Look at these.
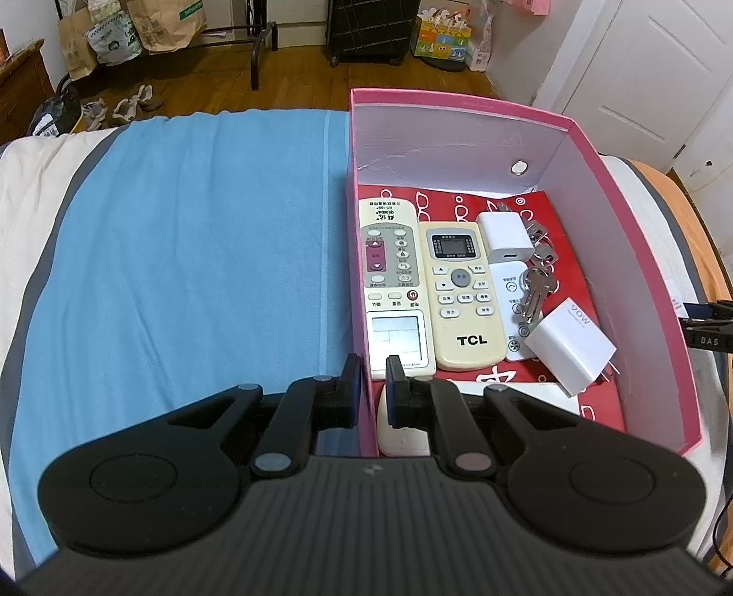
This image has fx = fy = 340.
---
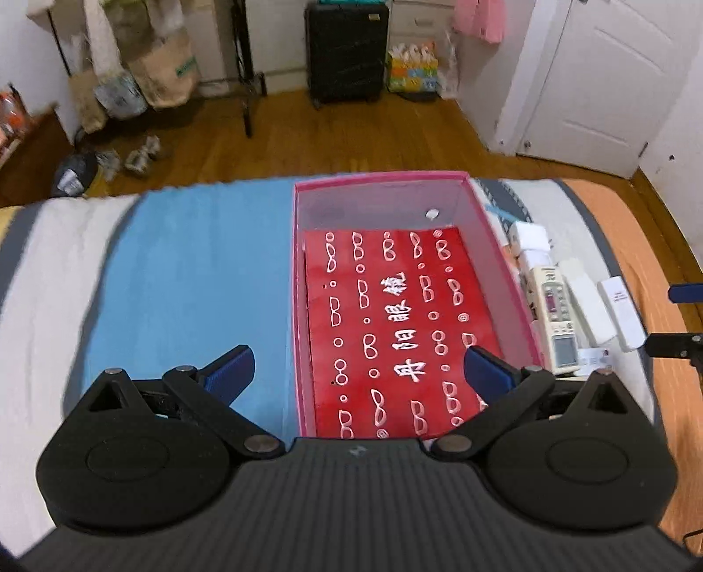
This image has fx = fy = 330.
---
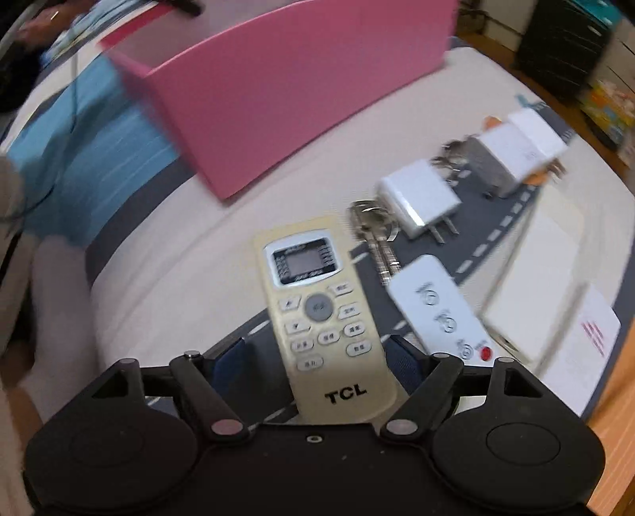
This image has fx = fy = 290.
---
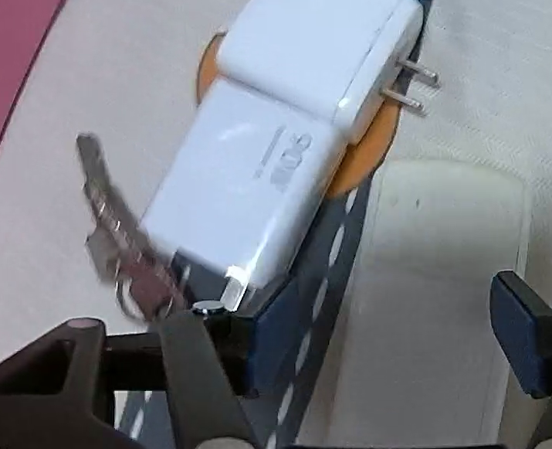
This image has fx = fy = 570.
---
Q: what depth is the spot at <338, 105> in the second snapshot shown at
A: 145.9 centimetres
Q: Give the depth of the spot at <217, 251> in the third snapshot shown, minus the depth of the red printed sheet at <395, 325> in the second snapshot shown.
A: -17.7 centimetres
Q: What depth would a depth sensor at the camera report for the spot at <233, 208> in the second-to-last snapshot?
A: 19.0 centimetres
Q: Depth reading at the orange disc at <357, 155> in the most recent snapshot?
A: 18.6 centimetres
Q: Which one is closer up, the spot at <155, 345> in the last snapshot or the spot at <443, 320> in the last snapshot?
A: the spot at <155, 345> in the last snapshot
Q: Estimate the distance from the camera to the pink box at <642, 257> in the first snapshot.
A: 19.3 centimetres
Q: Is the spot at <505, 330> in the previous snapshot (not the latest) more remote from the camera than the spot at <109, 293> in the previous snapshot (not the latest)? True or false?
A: false
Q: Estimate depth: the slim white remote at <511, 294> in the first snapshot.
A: 26.0 centimetres
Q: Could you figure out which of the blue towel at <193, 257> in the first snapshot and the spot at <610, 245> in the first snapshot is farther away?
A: the blue towel at <193, 257> in the first snapshot
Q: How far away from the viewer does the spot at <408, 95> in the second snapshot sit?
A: 151.5 centimetres
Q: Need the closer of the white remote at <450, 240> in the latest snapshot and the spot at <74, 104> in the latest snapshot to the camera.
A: the white remote at <450, 240> in the latest snapshot
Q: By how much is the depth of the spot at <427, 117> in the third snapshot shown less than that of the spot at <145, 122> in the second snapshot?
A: 114.4 centimetres
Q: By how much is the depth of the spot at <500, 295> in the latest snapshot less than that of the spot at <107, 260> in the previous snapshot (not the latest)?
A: 7.3 centimetres
